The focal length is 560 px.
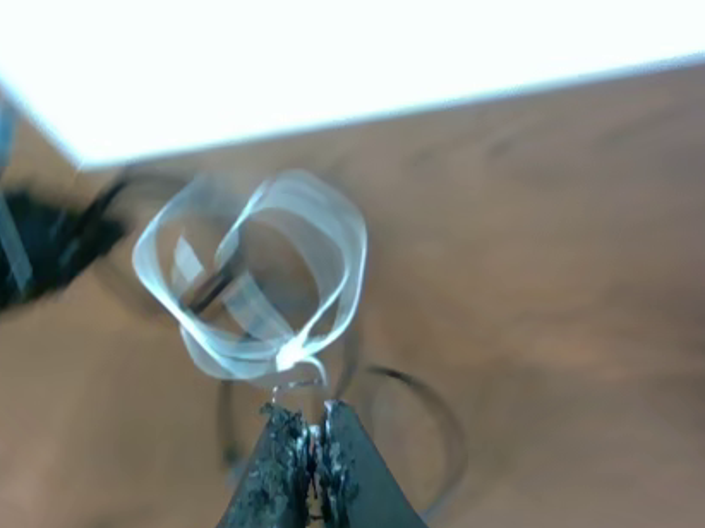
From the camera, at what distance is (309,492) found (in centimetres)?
7.1

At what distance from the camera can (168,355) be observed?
0.630 metres

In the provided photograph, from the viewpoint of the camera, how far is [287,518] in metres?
0.064

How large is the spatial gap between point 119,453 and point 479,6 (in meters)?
0.606

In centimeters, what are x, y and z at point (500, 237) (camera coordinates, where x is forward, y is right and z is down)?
(54.1, 13.8, -2.5)

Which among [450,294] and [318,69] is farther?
[318,69]

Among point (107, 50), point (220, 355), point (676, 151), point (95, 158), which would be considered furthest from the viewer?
point (95, 158)

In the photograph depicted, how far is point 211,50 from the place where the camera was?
2.439 feet

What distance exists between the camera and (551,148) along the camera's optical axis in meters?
0.583

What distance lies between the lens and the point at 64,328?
745 millimetres

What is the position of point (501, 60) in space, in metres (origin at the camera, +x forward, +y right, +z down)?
(0.638, 0.166, -0.229)

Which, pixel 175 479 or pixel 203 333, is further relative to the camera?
pixel 203 333

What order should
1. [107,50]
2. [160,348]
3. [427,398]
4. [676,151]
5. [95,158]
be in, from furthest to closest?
[95,158] → [107,50] → [160,348] → [676,151] → [427,398]

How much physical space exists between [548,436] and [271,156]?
0.532m

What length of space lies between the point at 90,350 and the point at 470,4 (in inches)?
24.09

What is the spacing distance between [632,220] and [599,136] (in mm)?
112

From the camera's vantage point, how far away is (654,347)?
0.426m

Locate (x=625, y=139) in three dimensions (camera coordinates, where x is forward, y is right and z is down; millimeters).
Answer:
(551, 257, -119)

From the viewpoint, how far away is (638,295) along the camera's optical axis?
0.454m

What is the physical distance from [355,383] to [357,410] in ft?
0.088

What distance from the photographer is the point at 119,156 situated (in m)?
1.011

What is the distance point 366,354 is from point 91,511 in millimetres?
320
